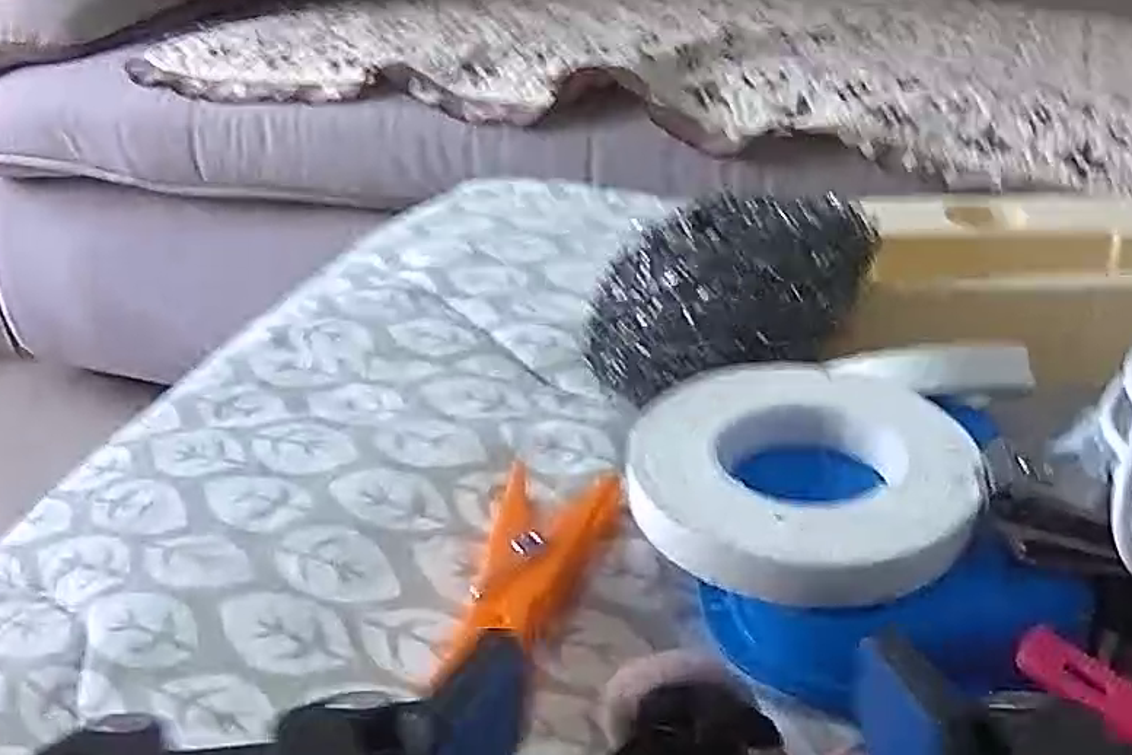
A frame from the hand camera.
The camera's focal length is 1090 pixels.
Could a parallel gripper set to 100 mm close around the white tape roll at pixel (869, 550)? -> yep
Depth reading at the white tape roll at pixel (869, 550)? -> approximately 140 mm
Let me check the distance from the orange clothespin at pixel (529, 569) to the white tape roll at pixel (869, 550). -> approximately 53 mm
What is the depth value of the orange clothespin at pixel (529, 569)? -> approximately 163 mm
